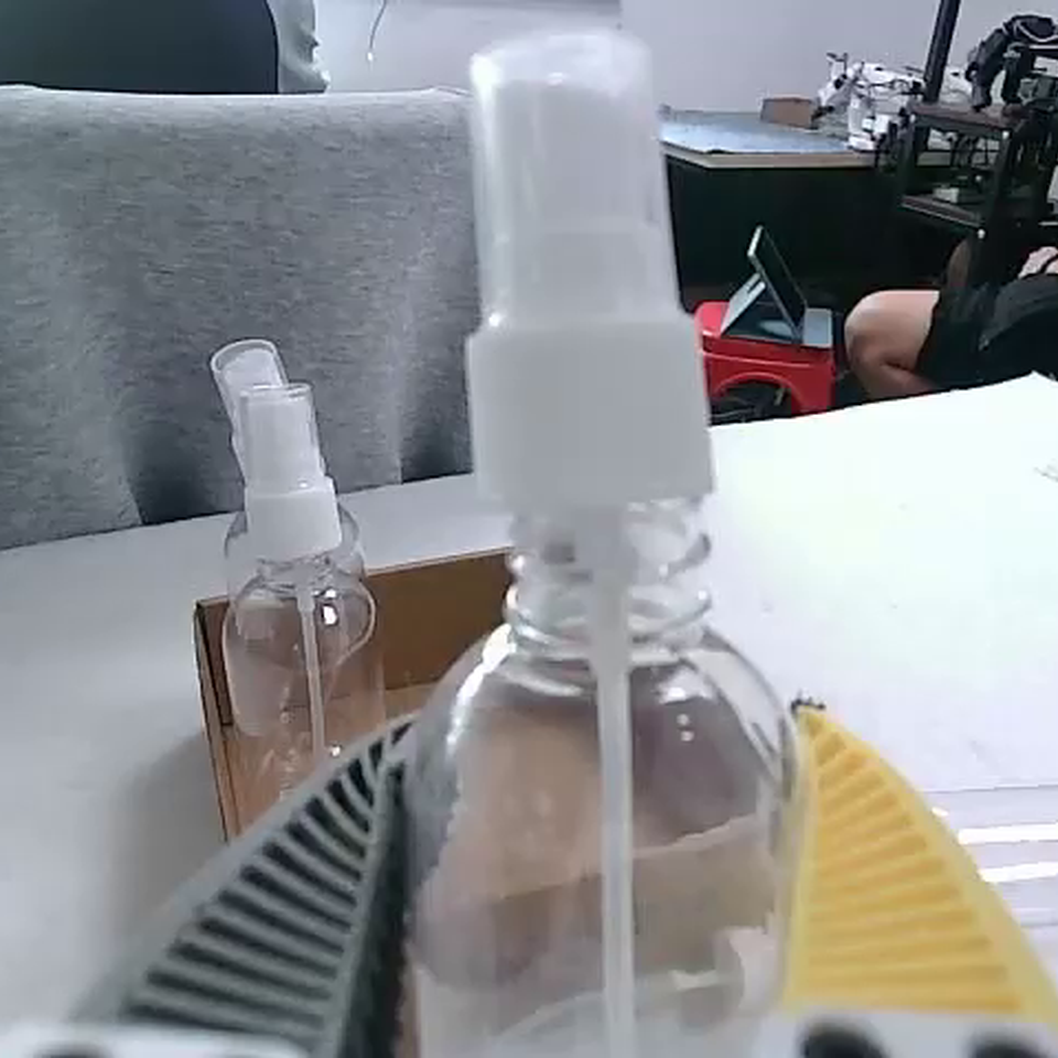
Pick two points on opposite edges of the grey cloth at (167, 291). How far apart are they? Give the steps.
Physical size ≈ 20.4 cm
Endpoints: (167, 98), (167, 521)
Size in pixels = 521 - 98 = 423 px
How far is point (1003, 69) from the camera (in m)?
1.645
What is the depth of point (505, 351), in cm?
8.6
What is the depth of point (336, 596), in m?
0.296
